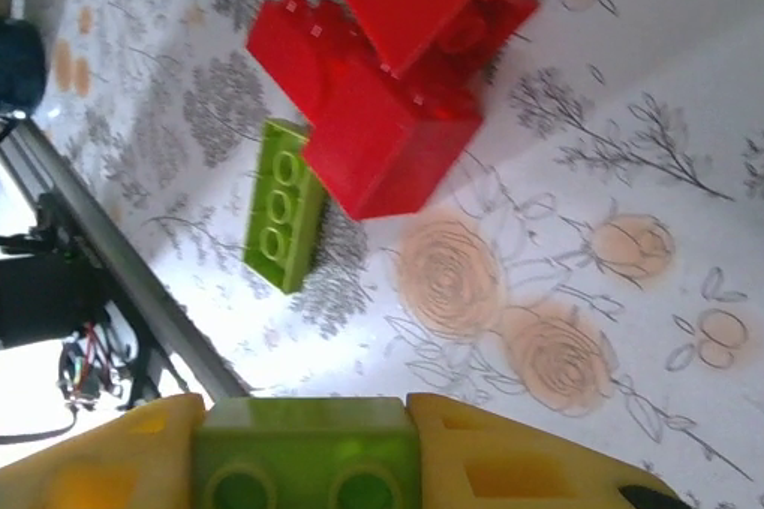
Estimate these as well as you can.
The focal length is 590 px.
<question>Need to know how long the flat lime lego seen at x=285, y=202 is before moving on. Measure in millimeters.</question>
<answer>65</answer>
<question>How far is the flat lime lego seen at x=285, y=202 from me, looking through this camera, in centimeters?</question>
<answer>23.7</answer>
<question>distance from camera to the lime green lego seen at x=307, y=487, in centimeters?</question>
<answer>7.1</answer>
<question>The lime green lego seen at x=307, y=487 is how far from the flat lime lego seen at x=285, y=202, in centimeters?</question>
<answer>16.9</answer>
